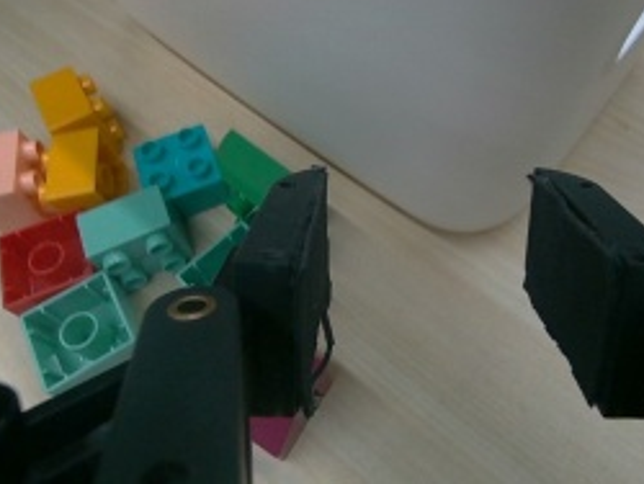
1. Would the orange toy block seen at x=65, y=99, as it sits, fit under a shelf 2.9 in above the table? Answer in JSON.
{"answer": true}
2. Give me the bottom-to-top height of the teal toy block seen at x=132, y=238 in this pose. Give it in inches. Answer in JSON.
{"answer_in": 1.3}
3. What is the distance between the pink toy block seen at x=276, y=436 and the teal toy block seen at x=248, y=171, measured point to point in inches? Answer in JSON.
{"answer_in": 3.7}
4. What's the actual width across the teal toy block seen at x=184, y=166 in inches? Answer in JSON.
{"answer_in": 1.0}
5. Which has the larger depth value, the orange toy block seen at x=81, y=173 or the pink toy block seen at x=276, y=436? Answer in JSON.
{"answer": "orange toy block"}
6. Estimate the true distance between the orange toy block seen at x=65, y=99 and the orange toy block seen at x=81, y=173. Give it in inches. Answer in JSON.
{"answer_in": 1.6}
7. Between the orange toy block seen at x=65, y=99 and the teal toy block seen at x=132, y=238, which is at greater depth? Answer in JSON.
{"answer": "orange toy block"}
